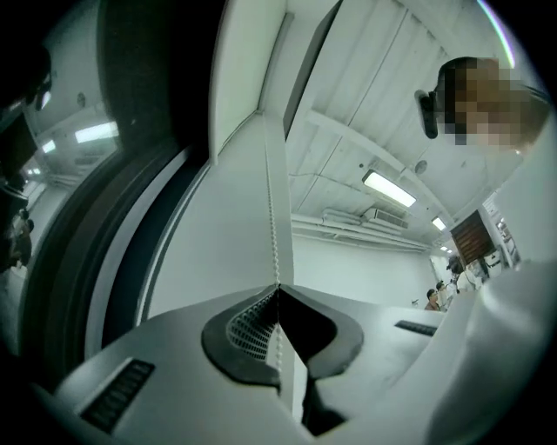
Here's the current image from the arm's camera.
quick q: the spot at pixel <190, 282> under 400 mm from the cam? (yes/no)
yes
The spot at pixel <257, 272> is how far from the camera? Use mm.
223
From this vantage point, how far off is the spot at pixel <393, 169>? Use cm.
154
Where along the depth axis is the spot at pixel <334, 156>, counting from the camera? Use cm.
152
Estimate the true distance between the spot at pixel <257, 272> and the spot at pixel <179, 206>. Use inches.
8
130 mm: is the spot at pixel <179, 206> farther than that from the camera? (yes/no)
yes
